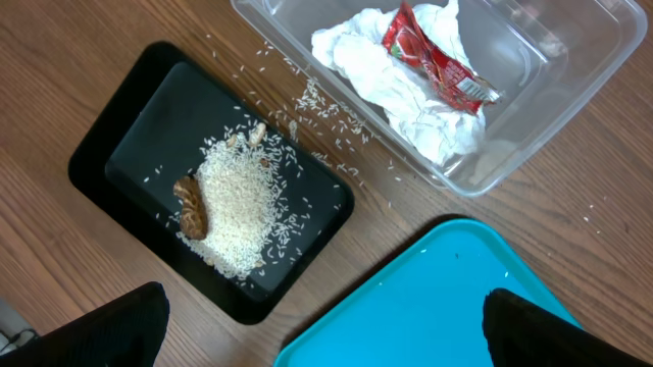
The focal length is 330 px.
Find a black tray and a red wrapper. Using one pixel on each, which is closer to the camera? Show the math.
Black tray: at (168, 110), depth ≈ 37.5 cm
Red wrapper: at (463, 90), depth ≈ 30.0 cm
Compare the depths: 30.0 < 37.5
Closer to the camera: red wrapper
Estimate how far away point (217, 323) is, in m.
0.387
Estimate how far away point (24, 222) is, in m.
0.402
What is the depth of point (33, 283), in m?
0.406
